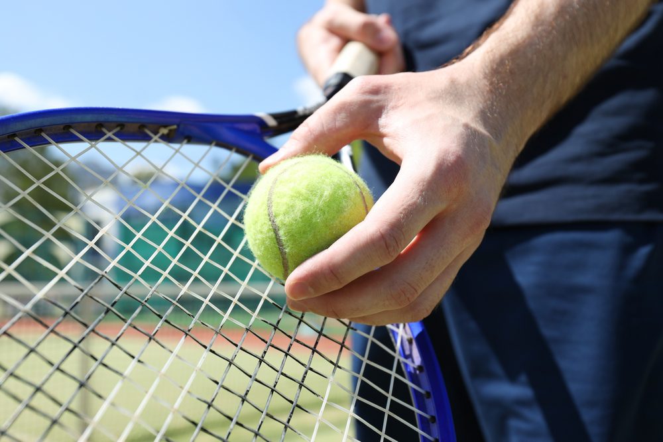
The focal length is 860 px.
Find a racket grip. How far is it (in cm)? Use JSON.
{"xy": [350, 67], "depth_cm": 66.8}
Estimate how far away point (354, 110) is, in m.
0.488
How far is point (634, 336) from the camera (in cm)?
57.4
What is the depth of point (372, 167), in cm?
70.4
